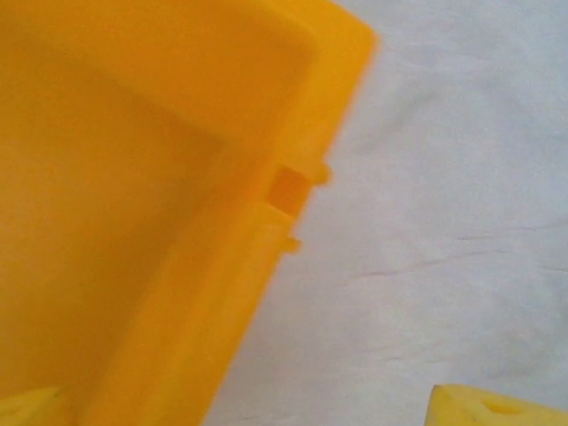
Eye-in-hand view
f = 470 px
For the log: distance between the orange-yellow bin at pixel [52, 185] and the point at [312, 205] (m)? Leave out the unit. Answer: 0.084
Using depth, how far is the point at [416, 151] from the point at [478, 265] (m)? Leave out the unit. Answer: 0.050
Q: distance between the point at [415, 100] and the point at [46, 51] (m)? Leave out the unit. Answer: 0.128
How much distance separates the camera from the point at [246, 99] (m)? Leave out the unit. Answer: 0.129
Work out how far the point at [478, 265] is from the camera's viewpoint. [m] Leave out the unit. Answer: 0.184
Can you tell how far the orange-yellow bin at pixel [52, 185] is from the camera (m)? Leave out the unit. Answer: 0.136
